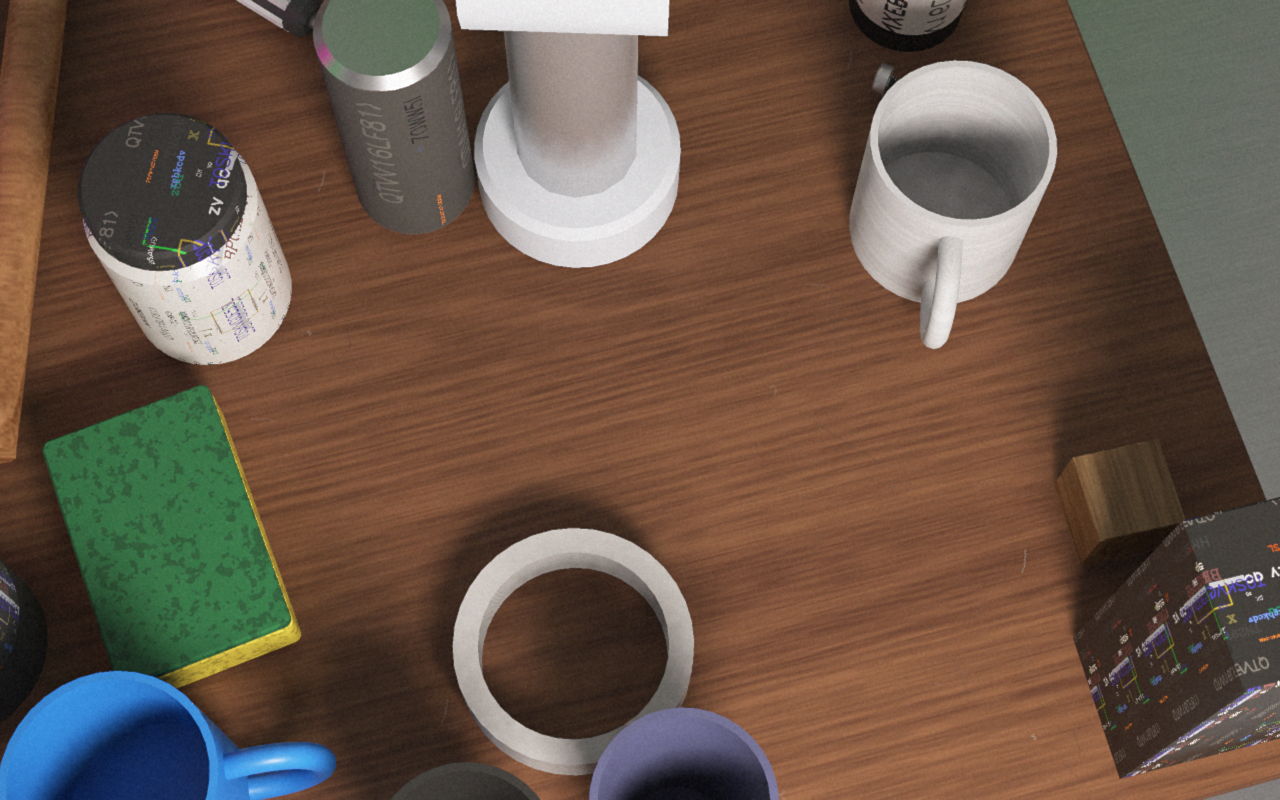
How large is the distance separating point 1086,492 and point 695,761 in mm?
193

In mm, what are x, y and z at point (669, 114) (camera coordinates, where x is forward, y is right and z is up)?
(835, 13, 124)

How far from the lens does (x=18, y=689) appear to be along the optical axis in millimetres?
763

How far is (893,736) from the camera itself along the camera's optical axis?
773mm

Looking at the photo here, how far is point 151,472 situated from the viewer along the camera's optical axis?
0.777 metres

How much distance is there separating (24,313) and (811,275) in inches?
13.35

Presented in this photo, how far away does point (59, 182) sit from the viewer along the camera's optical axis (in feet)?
2.812

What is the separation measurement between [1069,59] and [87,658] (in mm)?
508

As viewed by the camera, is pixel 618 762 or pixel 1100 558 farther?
pixel 1100 558

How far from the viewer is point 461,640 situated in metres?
0.761

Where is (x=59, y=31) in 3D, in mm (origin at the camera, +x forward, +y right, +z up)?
(866, -262, 167)

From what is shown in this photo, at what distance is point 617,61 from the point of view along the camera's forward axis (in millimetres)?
727

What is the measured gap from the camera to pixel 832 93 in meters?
0.876

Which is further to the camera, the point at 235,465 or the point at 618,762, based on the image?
the point at 235,465

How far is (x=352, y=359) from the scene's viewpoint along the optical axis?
828 millimetres

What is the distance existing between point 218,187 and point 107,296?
13.0cm

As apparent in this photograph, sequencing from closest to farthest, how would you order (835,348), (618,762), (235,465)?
1. (618,762)
2. (235,465)
3. (835,348)
